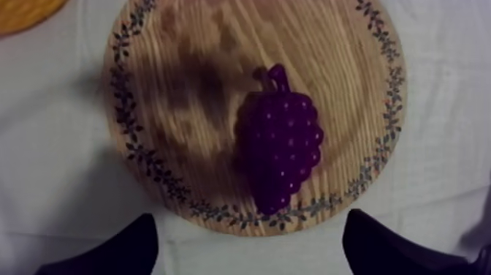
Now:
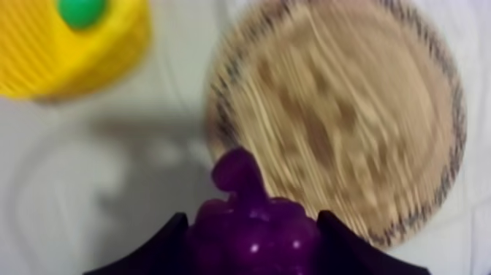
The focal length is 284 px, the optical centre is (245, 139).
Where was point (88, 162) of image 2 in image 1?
[1, 99]
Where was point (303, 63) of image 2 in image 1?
[212, 15]
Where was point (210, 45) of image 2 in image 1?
out of view
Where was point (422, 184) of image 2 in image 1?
[334, 172]
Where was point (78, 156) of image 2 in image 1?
out of view
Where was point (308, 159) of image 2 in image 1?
[199, 119]
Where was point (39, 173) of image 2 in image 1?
out of view
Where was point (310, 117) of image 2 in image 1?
[208, 74]
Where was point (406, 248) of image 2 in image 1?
[306, 239]
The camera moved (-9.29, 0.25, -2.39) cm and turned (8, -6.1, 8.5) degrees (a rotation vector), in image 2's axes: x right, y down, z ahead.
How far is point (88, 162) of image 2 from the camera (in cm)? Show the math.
In image 1: (1, 99)
Lens distortion: too large to triangulate
Depth by eye: about 33.7 cm
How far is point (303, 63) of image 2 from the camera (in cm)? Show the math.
In image 1: (212, 15)
Lens distortion: too large to triangulate
Depth by eye: about 33.3 cm
